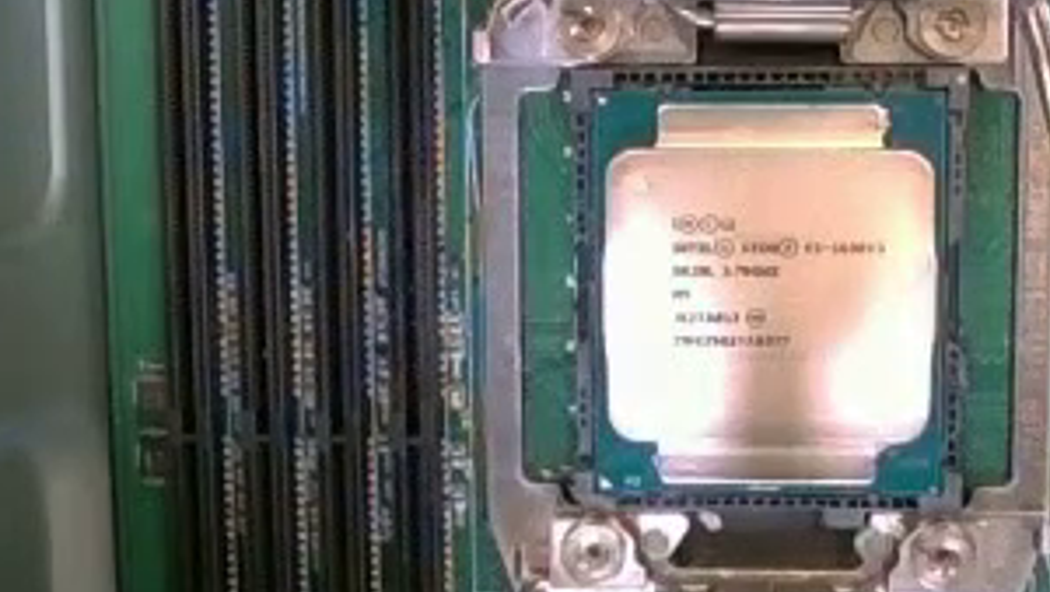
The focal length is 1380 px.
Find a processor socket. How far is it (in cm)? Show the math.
Pixel: (775, 239)
Edges: (770, 103), (770, 481)
Size in pixels = 481 - 103 = 378 px
Real size ~ 5.0 cm
Depth = focal length * real size / size in pixels = 1380 * 5.0 / 378 = 18.3 cm
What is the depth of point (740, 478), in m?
0.183
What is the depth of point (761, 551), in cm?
18.6
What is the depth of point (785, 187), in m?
0.178
